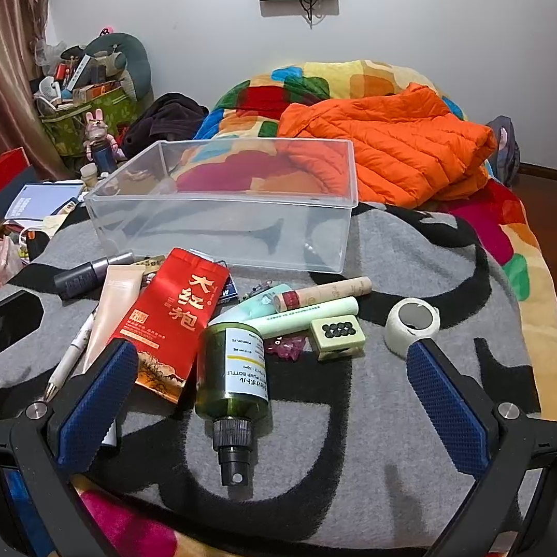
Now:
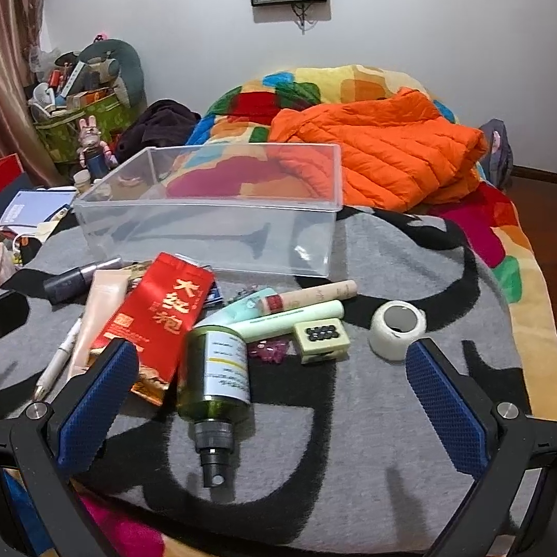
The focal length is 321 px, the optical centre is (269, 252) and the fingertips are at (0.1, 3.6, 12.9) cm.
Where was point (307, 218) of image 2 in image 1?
[320, 214]
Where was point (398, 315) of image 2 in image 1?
[413, 312]
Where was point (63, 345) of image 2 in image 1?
[76, 342]
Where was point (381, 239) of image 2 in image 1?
[394, 236]
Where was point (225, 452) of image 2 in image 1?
[244, 450]
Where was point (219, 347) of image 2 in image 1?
[239, 344]
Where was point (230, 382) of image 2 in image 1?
[250, 380]
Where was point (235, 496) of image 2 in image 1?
[253, 494]
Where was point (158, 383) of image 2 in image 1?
[175, 381]
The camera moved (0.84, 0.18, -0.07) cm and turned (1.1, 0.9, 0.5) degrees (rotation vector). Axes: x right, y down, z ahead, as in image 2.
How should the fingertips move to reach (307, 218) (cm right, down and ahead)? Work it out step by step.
Same point in image 1: (320, 214)
Lens distortion: too large to triangulate
Estimated depth ≈ 24.4 cm
Right of the camera = (x - centre x) · depth / focal length = (307 - 269) · 24.4 / 321 = 2.9 cm
Down from the camera = (y - centre y) · depth / focal length = (218 - 252) · 24.4 / 321 = -2.6 cm
Offset = (right, down, depth) - fingertips = (2.9, -2.6, 24.4) - (0.1, 3.6, 12.9) = (2.8, -6.2, 11.5) cm
If I closed now, would that point be between the fingertips? no
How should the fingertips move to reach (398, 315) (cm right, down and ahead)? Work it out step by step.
Same point in image 1: (413, 312)
Lens distortion: too large to triangulate
Estimated depth ≈ 21.6 cm
Right of the camera ≈ 9.3 cm
Down from the camera ≈ 4.6 cm
Offset = (right, down, depth) - fingertips = (9.3, 4.6, 21.6) - (0.1, 3.6, 12.9) = (9.2, 1.0, 8.7) cm
If I closed now, would that point be between the fingertips? no
